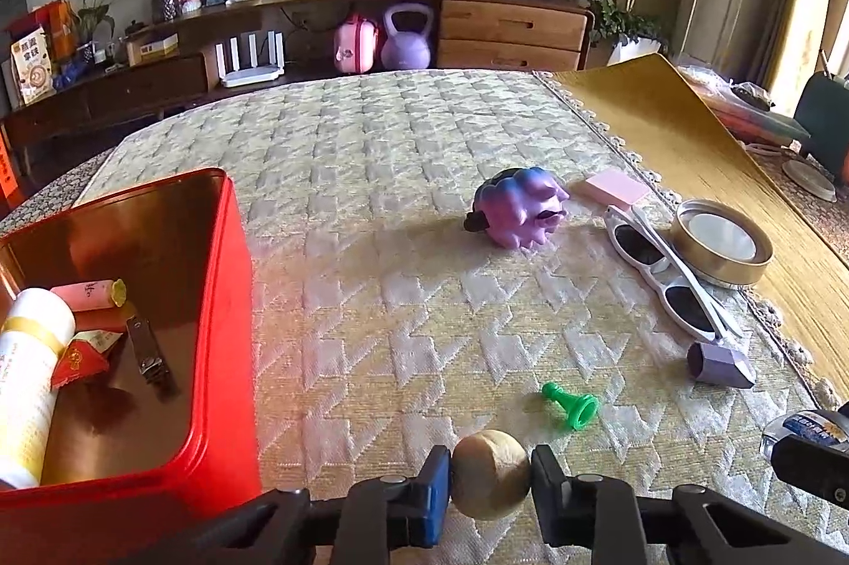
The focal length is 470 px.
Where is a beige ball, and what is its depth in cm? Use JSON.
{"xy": [489, 465], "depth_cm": 12.7}
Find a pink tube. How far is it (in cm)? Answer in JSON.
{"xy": [102, 294], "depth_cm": 19.5}
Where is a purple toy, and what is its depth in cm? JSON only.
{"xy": [517, 205], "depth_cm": 25.0}
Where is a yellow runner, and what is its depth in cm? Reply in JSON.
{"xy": [642, 98], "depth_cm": 51.4}
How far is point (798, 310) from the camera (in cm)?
28.5
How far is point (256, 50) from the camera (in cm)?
132.8
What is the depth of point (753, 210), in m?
0.379
